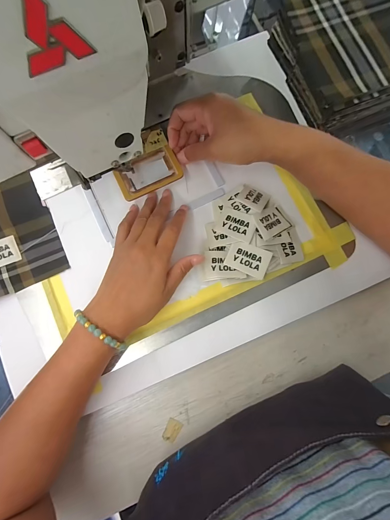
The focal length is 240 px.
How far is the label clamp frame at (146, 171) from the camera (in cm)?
30.7
